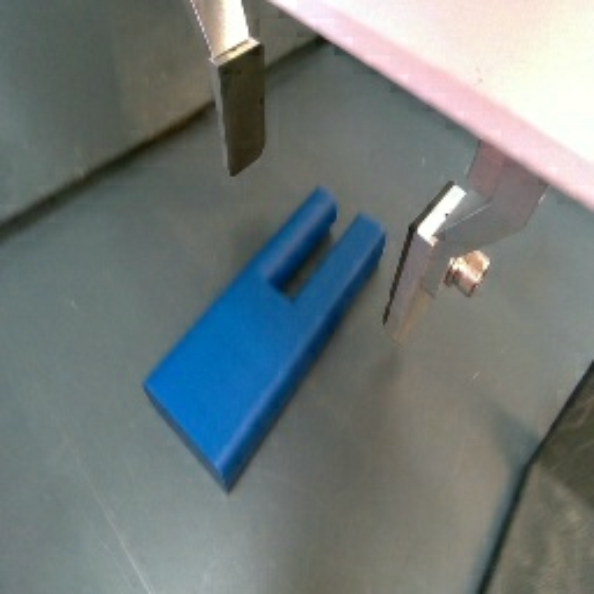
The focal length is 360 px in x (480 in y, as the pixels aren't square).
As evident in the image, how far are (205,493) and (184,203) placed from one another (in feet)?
0.361

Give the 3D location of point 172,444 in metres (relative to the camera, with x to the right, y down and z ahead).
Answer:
(-0.040, 0.037, 0.123)

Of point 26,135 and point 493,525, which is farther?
point 26,135

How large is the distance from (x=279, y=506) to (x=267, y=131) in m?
0.161

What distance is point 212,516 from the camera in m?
0.112

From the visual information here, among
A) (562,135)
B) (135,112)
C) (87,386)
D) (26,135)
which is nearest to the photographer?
(562,135)

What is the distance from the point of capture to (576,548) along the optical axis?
0.341 feet

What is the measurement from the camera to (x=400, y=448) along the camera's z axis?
12.4 centimetres

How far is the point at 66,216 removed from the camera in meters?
0.176

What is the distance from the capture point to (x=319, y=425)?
128 mm

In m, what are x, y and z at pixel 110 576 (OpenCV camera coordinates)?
(-0.052, 0.060, 0.104)

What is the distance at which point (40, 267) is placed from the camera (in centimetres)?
16.0

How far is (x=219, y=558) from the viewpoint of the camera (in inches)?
4.20

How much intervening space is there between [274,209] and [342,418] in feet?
0.289

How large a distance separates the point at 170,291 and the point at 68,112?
0.089 m

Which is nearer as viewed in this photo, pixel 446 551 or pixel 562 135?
pixel 562 135

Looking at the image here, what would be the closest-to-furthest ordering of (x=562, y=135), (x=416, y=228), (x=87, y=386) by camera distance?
1. (x=562, y=135)
2. (x=416, y=228)
3. (x=87, y=386)

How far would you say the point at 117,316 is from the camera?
14.8cm

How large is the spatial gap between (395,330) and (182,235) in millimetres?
103

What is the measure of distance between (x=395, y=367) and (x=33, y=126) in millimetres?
181

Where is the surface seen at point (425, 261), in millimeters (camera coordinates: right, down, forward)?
(39, -8, 105)

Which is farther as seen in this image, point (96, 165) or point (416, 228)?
point (96, 165)

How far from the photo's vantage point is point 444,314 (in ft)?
0.501
